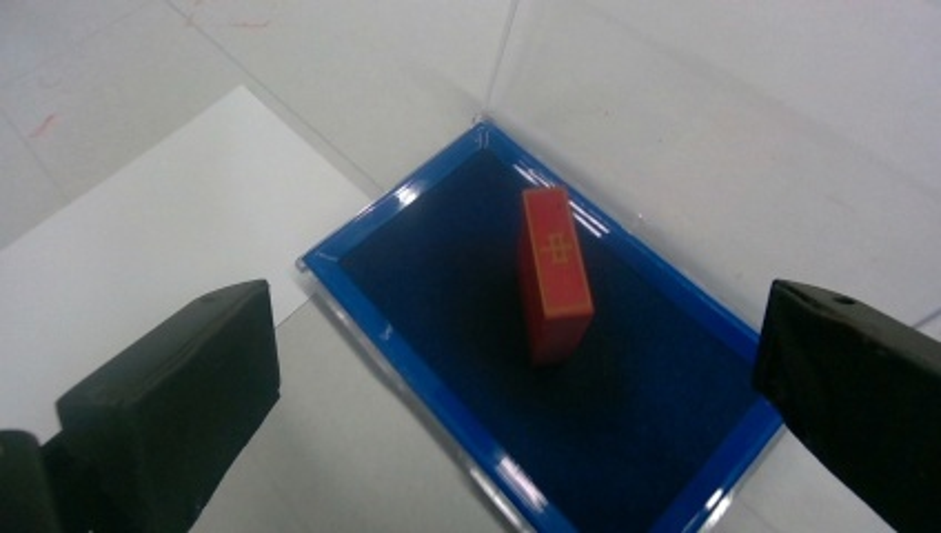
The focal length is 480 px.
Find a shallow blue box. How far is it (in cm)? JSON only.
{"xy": [613, 440], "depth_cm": 12.8}
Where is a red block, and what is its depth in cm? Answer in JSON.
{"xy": [553, 283], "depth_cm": 10.3}
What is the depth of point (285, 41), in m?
0.227
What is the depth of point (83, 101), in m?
0.219
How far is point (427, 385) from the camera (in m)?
0.137
